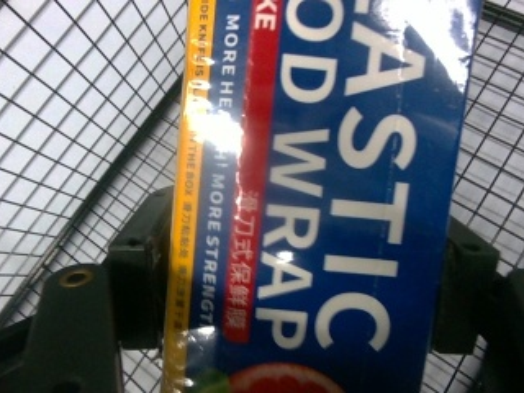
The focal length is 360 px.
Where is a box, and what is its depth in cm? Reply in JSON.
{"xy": [325, 84], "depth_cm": 5.5}
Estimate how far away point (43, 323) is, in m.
0.050
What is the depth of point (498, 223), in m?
0.161
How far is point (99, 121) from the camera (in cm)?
17.2
